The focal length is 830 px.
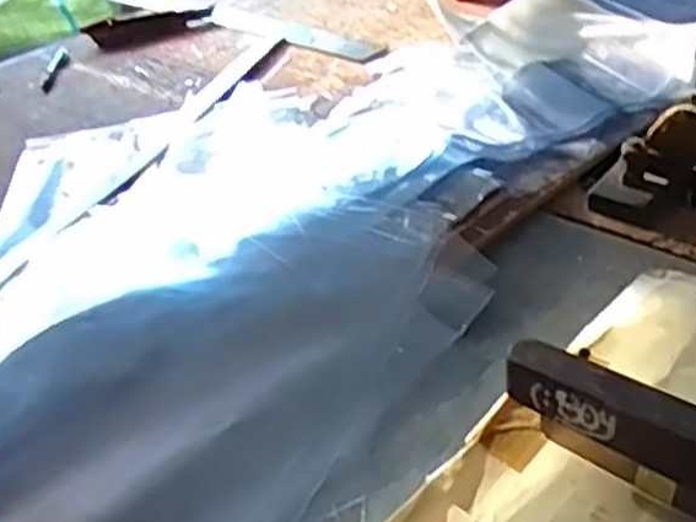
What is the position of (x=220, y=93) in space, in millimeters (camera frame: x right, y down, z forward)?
(-137, -181, 905)

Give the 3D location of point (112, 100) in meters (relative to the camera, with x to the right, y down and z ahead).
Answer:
(-0.268, -0.183, 0.958)

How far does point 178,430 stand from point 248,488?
0.06m

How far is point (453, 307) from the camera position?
1.839 feet

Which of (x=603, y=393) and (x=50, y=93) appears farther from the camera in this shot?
(x=50, y=93)

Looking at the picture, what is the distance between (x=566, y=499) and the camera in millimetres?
434

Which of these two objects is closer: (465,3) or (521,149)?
(521,149)

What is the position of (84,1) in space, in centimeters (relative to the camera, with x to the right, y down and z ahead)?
(-65.3, -64.3, 208.4)

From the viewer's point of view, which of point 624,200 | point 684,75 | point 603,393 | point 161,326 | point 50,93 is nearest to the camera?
point 603,393

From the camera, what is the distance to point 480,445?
466mm

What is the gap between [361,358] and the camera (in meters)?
0.53

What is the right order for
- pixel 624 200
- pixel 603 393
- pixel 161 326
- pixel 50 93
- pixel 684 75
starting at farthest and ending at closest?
pixel 50 93 > pixel 684 75 > pixel 624 200 > pixel 161 326 > pixel 603 393

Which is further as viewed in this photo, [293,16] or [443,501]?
[293,16]

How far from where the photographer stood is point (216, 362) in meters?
0.53

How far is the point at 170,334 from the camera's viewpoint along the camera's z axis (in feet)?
1.80

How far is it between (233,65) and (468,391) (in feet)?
1.90

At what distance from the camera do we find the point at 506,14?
0.85m

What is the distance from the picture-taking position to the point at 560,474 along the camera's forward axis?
0.45 metres

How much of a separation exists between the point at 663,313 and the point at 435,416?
169 mm

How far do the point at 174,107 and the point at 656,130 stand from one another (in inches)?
19.82

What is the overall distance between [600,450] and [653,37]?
0.52 metres

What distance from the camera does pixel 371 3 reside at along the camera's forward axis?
109.2cm

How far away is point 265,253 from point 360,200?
89 millimetres
